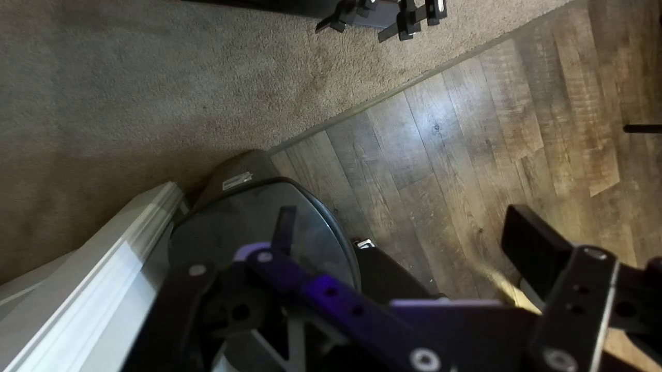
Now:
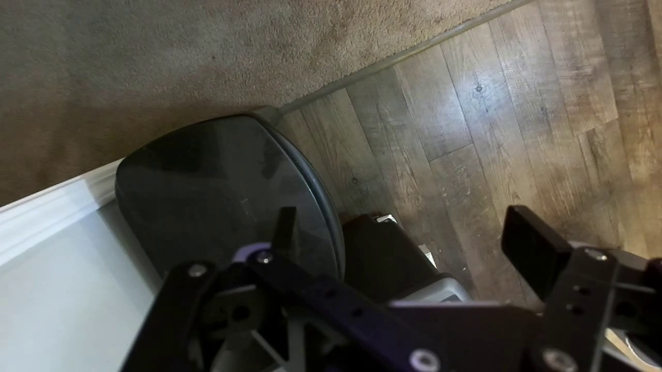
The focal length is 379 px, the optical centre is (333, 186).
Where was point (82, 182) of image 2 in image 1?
[128, 244]
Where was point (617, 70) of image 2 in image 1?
[540, 109]
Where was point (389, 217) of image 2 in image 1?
[368, 241]
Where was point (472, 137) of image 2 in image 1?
[433, 168]
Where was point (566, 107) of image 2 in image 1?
[505, 140]
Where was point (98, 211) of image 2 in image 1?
[144, 269]
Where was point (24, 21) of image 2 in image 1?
[9, 76]
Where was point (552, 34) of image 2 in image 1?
[491, 81]
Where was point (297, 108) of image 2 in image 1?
[282, 149]
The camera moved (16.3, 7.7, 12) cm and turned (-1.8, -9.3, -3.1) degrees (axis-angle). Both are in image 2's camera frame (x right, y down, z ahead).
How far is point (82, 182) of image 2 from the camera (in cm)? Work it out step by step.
In image 1: (128, 244)
Lens distortion: small
Without the rotation = (128, 244) rotated by (1.8, 9.3, 3.1) degrees = (200, 220)
Disparity in x = 200 − 82 = 118 px
Pixels from centre = 200 − 333 = -133 px
Depth = (focal length × move right − pixels from centre × move ahead) ÷ disparity = (379 × 16.3 − (-133) × 12) ÷ 118 = (6177.7 − (-1596)) ÷ 118 = 7773.7 ÷ 118 = 65.9 cm
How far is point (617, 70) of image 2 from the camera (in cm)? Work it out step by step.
In image 1: (540, 109)
Lens distortion: small
Without the rotation = (540, 109) rotated by (1.8, 9.3, 3.1) degrees = (635, 101)
Disparity in y = 101 − 70 = 31 px
Pixels from centre = 101 − 186 = -85 px
Depth = (focal length × move down − pixels from centre × move ahead) ÷ disparity = (379 × 7.7 − (-85) × 12) ÷ 31 = (2918.3 − (-1020)) ÷ 31 = 3938.3 ÷ 31 = 127.0 cm
